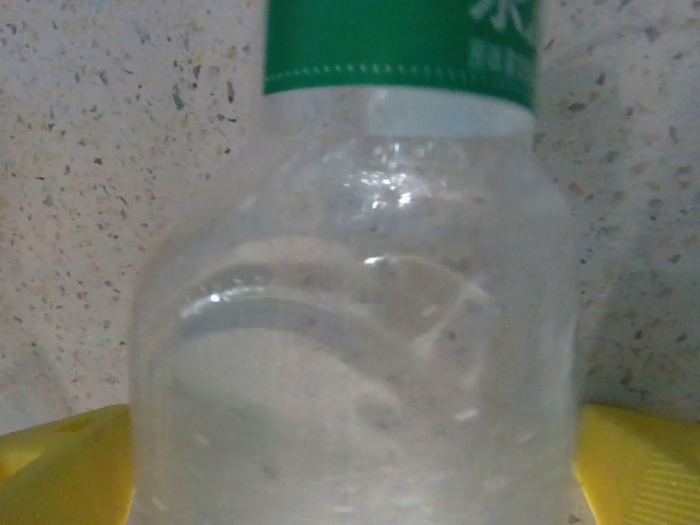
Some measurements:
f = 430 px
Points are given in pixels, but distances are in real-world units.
How far does point x=663, y=197 sit from point x=49, y=212? A rough figure will do.
=> 16 cm.
In this picture, how far from the camera is point x=340, y=263? A rough figure will do.
=> 9 cm.
Estimate the distance that separates point x=448, y=47 and point x=125, y=86. A rough figure will do.
=> 9 cm.
I wonder if point x=663, y=197 is further away from the camera than point x=269, y=164. (Y/N)
=> N.
Can you tell if point x=125, y=86 is more than 5.5 cm away from the camera? (Y/N)
=> Y.
Estimate how far from the lens point x=49, y=212 is. A rough figure will do.
=> 14 cm.
